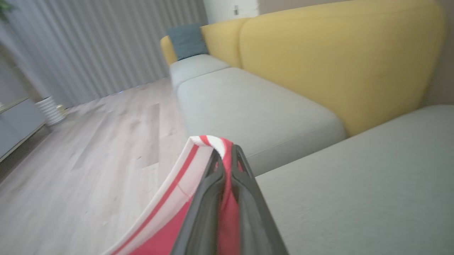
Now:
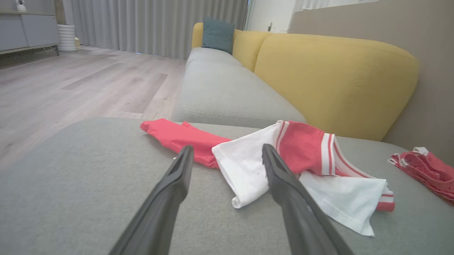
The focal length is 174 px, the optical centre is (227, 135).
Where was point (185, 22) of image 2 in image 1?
[150, 41]
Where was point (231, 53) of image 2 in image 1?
[208, 53]
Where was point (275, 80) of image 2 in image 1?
[273, 73]
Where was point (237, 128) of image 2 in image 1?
[286, 182]
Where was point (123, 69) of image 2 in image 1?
[116, 118]
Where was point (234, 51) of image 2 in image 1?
[212, 50]
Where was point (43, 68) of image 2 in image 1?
[45, 154]
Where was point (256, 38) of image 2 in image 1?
[230, 31]
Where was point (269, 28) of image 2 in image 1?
[235, 12]
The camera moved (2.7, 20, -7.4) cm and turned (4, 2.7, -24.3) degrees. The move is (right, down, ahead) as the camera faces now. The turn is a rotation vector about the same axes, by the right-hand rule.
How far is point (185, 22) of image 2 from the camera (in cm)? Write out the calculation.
Match in image 1: (150, 41)
Lens distortion: small
Without the rotation = (150, 41) rotated by (-4, -2.7, 24.3) degrees = (186, 30)
Disparity in y = 30 - 22 = 8 px, too small to triangulate
Estimated depth ≈ 313.1 cm
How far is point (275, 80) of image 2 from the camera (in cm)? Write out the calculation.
Match in image 1: (273, 73)
Lens distortion: small
Without the rotation = (273, 73) rotated by (-4, -2.7, 24.3) degrees = (282, 109)
Disparity in y = 109 - 80 = 29 px
Pixels from centre = 109 - 135 = -26 px
Depth = (focal length · move down - pixels from centre · move ahead) / disparity = (174 · 20 - (-26) · (-7.4)) / 29 = (3480 - 192.4) / 29 = 3287.6 / 29 = 113.4 cm
